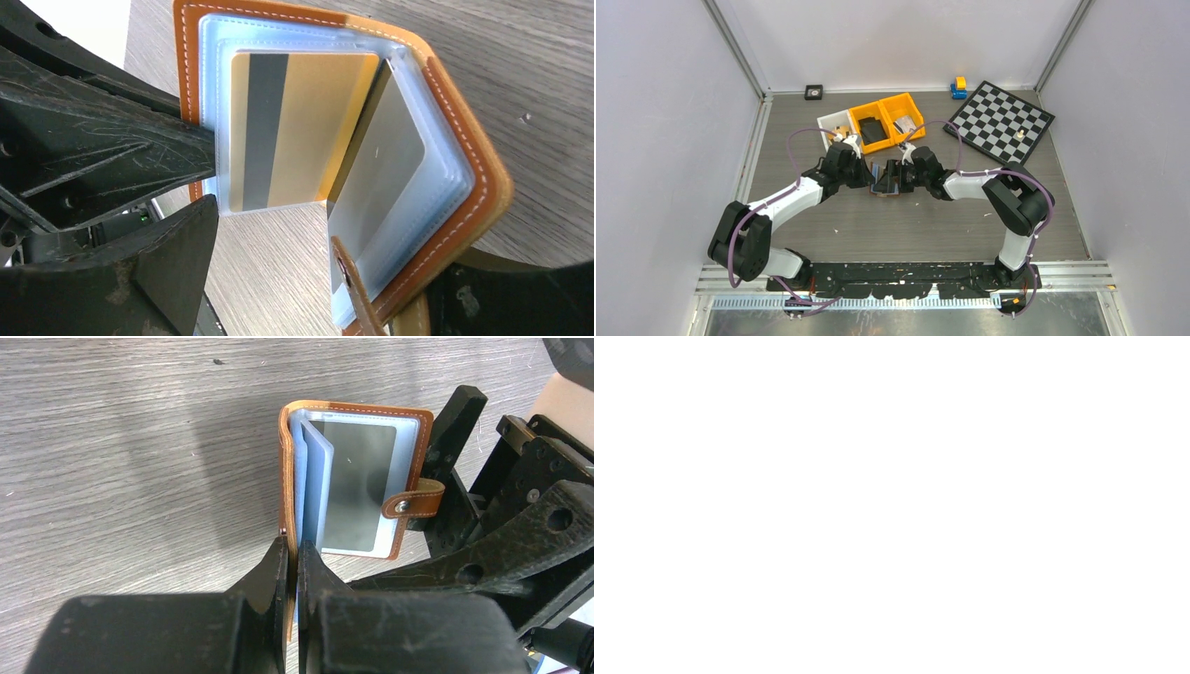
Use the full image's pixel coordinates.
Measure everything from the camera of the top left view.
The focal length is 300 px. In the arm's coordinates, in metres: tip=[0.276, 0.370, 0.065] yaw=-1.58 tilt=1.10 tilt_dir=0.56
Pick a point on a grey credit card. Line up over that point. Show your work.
Grey credit card: at (382, 175)
Spot straight below the gripper: (292, 203)
Offset right in the picture ≈ 0.058 m
Offset up in the picture ≈ 0.017 m
Picture right, in the arm's axes = (cos(yaw), sin(yaw)) = (cos(-1.58), sin(-1.58)) = (-0.009, -1.000)
Picture up, in the arm's axes = (-sin(yaw), cos(yaw)) = (1.000, -0.009)
Move = offset right × picture right + offset up × picture up = 0.058 × (-0.009, -1.000) + 0.017 × (1.000, -0.009) = (0.016, -0.058) m
Goal = tip + move = (0.276, 0.370) + (0.016, -0.058) = (0.292, 0.312) m
Length of the move = √(0.016² + (-0.058)²) = 0.060 m
Lined up to begin with (within 0.02 m)? 0.060 ≥ 0.02, so no
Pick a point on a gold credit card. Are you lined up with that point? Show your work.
Gold credit card: at (308, 133)
Spot straight below the gripper: (292, 203)
Offset right in the picture ≈ 0.024 m
Offset up in the picture ≈ 0.032 m
Picture right, in the arm's axes = (cos(yaw), sin(yaw)) = (cos(-1.58), sin(-1.58)) = (-0.009, -1.000)
Picture up, in the arm's axes = (-sin(yaw), cos(yaw)) = (1.000, -0.009)
Move = offset right × picture right + offset up × picture up = 0.024 × (-0.009, -1.000) + 0.032 × (1.000, -0.009) = (0.032, -0.024) m
Goal = tip + move = (0.276, 0.370) + (0.032, -0.024) = (0.308, 0.346) m
Length of the move = √(0.032² + (-0.024)²) = 0.040 m
Lined up (within 0.02 m)? 0.040 ≥ 0.02, so no
